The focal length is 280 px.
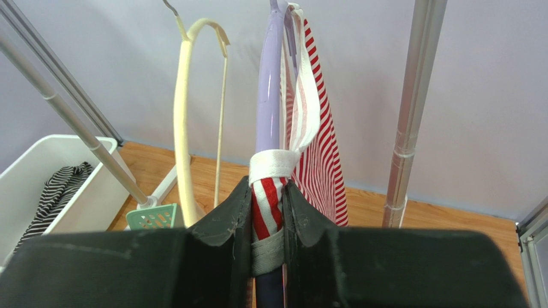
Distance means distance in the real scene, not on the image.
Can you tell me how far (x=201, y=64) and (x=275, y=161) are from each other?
519 millimetres

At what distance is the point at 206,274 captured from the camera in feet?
0.16

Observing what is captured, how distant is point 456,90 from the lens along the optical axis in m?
0.43

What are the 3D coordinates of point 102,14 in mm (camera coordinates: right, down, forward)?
(-360, -298, 586)

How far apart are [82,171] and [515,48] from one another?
3.196 ft

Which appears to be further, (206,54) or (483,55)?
(206,54)

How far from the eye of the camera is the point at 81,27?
639 millimetres

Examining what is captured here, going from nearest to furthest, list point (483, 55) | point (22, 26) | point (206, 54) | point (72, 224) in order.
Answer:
point (483, 55), point (206, 54), point (72, 224), point (22, 26)

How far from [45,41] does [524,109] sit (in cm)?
106.6

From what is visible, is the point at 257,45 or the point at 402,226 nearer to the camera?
the point at 257,45

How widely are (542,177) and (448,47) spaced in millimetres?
315

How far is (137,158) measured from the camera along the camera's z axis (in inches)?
35.62

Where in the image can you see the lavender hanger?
(269, 84)

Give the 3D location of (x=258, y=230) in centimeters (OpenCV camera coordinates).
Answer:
(-0.5, 3.3, 11.7)

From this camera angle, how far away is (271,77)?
15.0 cm

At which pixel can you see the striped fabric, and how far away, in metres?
(267, 205), 0.120 metres

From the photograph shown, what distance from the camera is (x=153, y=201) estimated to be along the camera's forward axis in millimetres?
732

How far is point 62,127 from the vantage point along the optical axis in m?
0.84

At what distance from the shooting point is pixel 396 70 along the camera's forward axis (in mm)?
444
